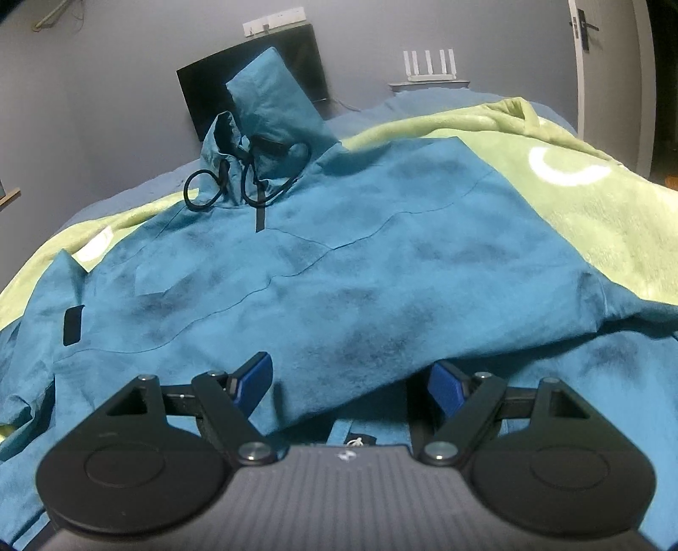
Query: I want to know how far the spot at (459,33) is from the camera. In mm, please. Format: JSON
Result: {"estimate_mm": 1474}
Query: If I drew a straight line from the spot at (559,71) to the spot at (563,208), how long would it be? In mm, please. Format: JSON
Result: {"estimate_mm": 2329}
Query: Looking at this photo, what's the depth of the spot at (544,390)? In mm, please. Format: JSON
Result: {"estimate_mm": 77}
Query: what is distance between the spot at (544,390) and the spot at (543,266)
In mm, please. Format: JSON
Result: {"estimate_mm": 136}
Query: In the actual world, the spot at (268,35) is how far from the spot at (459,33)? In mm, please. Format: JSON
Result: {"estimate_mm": 1233}
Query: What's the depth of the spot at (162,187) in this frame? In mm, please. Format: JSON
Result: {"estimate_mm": 768}
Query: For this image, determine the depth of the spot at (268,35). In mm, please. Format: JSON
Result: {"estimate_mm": 1439}
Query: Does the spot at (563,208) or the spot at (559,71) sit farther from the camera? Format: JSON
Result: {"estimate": "spot at (559,71)"}
